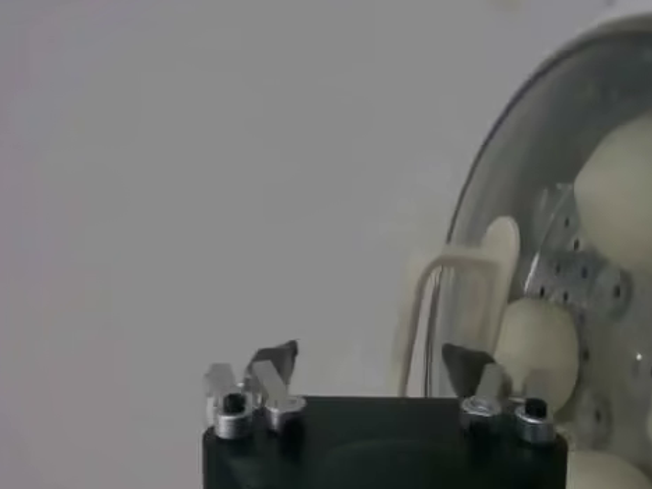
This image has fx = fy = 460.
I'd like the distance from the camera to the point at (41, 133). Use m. Approx. 0.479 metres.
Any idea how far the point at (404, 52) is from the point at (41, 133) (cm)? Approx. 38.9 centimetres.
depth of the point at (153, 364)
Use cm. Approx. 51.1 centimetres.
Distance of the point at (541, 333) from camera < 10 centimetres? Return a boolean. False
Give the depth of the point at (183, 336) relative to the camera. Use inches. Approx. 20.1 inches.
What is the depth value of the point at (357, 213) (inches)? Approx. 20.3 inches.
